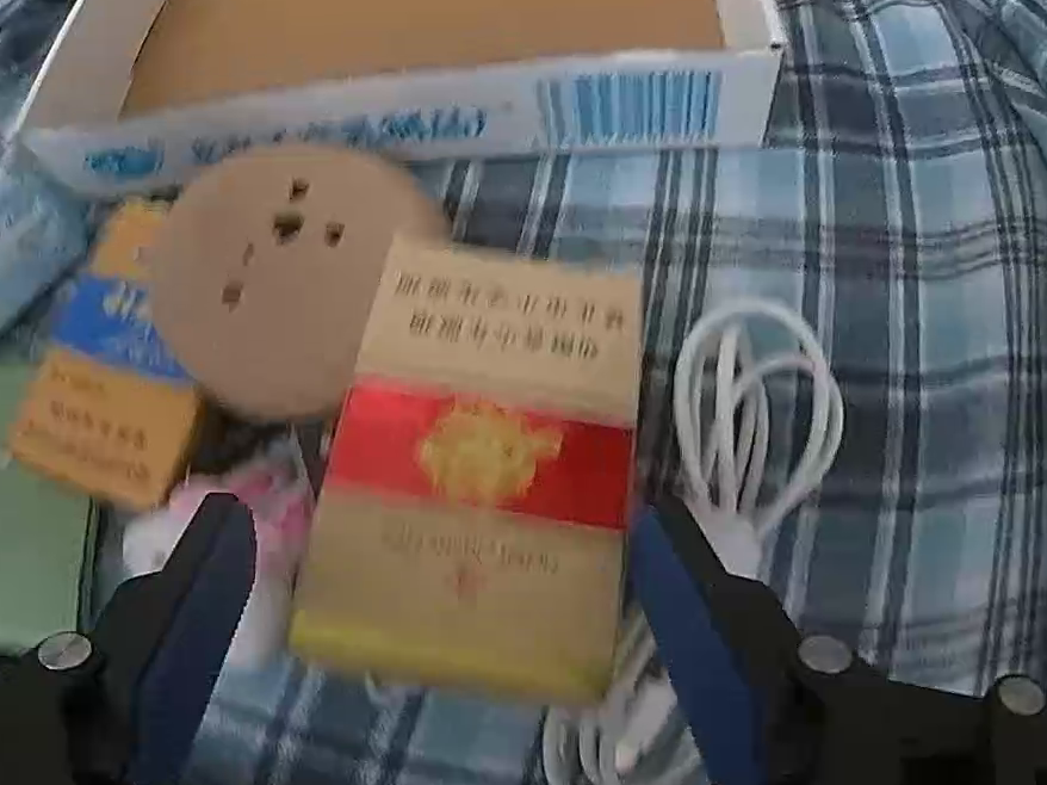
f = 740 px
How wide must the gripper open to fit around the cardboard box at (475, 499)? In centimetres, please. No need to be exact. Maybe 5 centimetres.
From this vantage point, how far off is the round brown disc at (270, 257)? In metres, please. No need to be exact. Around 0.18 metres.
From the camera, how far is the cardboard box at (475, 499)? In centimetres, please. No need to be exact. 12 centimetres or so.
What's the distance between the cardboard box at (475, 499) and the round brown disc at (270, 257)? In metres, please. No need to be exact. roughly 0.10 metres
